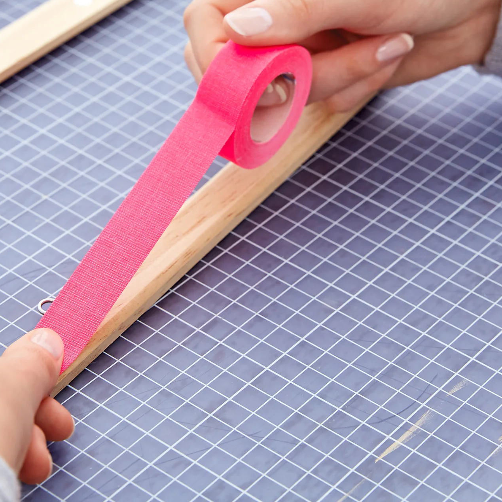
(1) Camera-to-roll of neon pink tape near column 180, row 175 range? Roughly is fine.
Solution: Around 0.44 meters.
